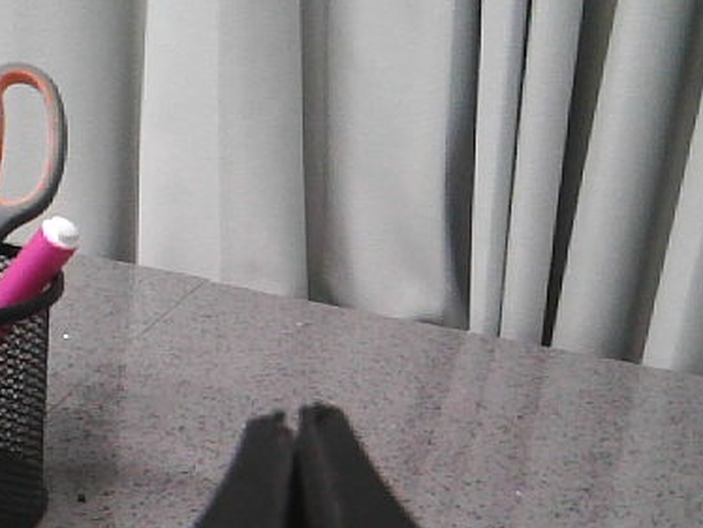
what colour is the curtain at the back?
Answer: light grey
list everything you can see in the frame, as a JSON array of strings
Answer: ["scissors", "pink marker", "black mesh holder", "curtain", "speckled stone-like surface", "gripper fingers"]
Tell me if pixel (675, 183) is farther away than the pen at (8, 290).
Answer: yes
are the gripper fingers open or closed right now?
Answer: The gripper fingers look closed or very nearly closed.
